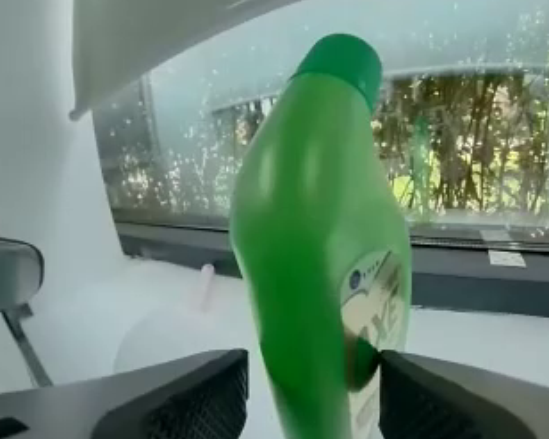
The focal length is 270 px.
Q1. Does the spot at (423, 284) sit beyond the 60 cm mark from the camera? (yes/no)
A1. No

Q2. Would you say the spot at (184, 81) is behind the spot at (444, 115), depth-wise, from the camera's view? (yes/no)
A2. Yes

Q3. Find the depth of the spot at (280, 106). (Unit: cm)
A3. Approx. 9.1 cm

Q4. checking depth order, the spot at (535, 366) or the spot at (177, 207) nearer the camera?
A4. The spot at (535, 366)

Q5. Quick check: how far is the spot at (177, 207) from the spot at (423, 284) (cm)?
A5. Approx. 57.0 cm

